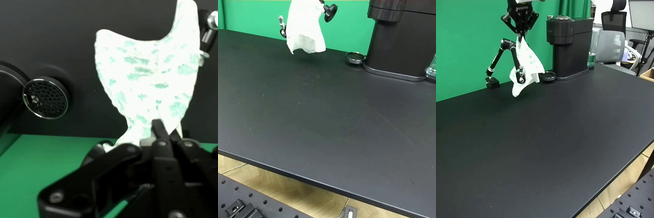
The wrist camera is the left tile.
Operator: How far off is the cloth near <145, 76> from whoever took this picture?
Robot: 17.8cm
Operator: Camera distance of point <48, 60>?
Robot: 43.3cm
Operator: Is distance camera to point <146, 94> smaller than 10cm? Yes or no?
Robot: no
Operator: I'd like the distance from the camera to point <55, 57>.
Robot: 42.6cm
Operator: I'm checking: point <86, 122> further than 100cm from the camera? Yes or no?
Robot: no
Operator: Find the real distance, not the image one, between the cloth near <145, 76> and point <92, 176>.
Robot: 10.5cm
